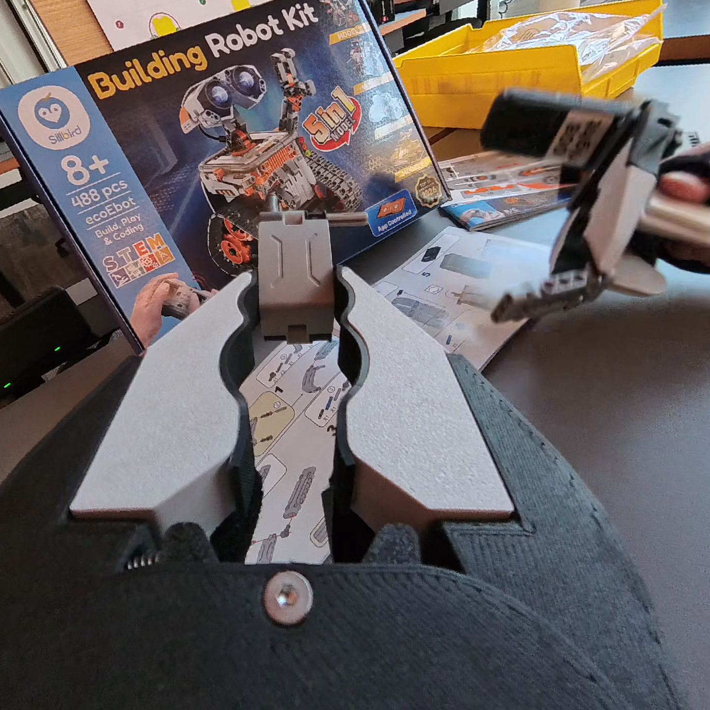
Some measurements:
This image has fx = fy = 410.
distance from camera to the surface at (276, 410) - 10.9 inches
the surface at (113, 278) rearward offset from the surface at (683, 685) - 3.9 inches
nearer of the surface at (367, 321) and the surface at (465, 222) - the surface at (367, 321)
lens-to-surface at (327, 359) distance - 11.6 inches
